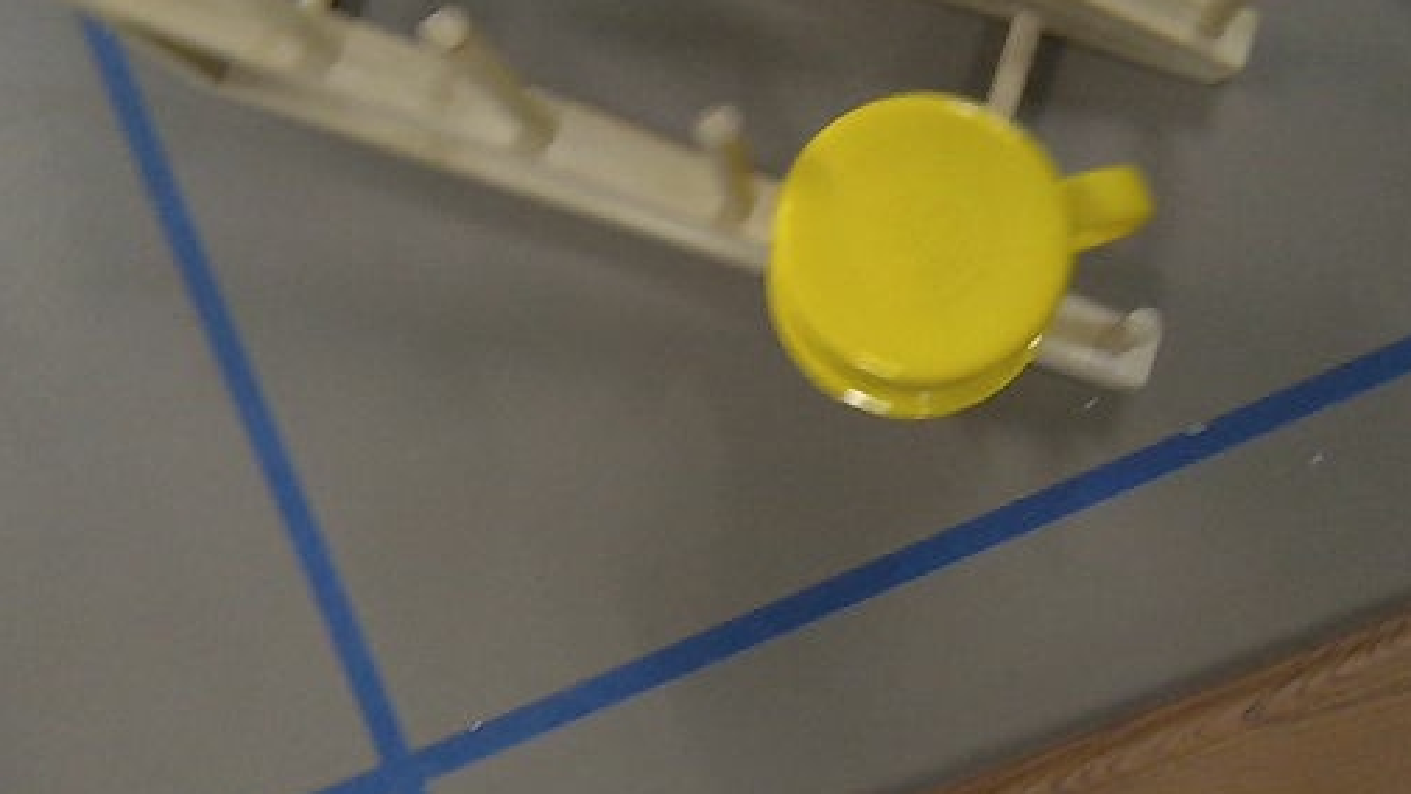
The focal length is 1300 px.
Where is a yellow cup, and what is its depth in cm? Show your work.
Pixel: (929, 227)
Opposite edges: (813, 381), (1021, 129)
Size in the image = √((1021 - 813)² + (381 - 129)²) = 327 px
True size ≈ 7.7 cm
Distance from the camera = focal length · true size / size in the image = 1300 · 7.7 / 327 = 30.6 cm
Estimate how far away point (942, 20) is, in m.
0.404
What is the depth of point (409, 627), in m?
0.399
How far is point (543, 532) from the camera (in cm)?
39.9
